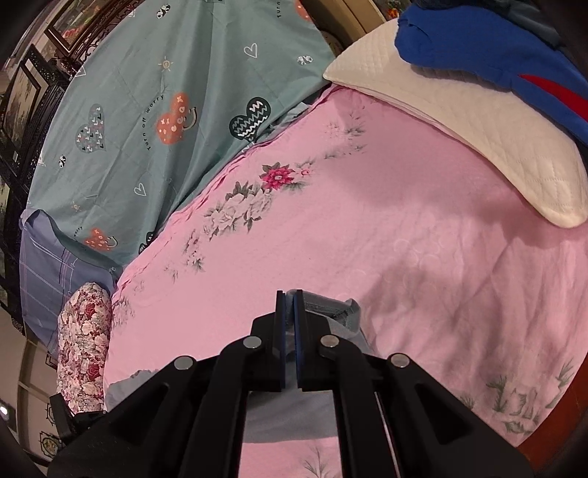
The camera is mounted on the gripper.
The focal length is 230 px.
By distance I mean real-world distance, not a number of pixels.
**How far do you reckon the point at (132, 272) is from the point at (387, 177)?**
88.8 centimeters.

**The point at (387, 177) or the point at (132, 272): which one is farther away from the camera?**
The point at (132, 272).

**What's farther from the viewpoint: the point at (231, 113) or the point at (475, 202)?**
The point at (231, 113).

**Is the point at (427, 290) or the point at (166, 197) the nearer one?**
The point at (427, 290).

